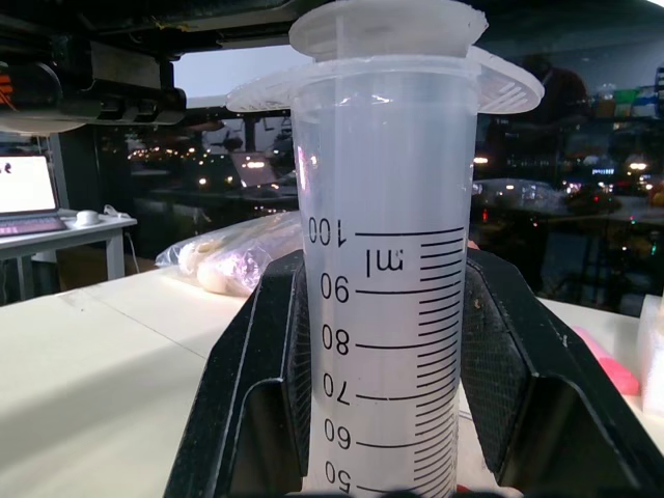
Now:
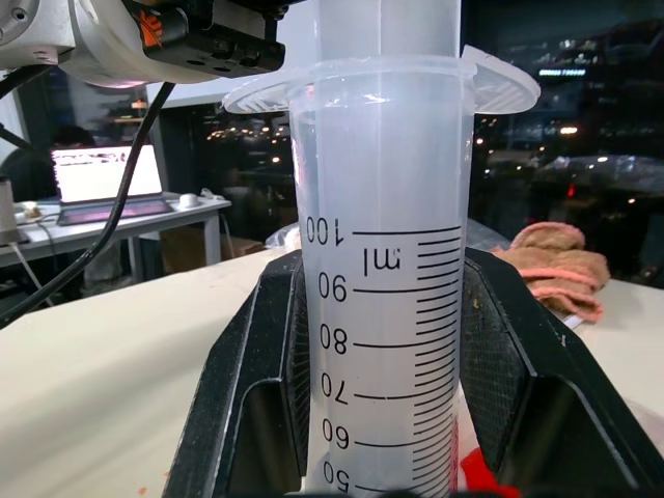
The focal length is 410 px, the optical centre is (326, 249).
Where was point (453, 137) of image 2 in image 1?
moved
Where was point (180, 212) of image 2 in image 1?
[76, 230]
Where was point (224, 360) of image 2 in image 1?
on the gripper
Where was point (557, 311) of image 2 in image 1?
hidden
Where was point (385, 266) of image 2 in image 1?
moved
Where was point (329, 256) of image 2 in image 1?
moved
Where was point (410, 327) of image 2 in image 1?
moved
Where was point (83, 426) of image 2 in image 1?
out of view
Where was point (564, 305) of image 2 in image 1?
hidden
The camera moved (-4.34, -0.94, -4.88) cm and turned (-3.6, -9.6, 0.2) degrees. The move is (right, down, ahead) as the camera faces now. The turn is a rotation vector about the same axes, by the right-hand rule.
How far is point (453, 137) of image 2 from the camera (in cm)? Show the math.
Same point in image 1: it moved, so can't triangulate
Estimated depth ~ 7.1 cm
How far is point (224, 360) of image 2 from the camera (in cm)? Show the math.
Same point in image 1: it moves with the camera, so can't triangulate
Estimated depth ~ 6.4 cm
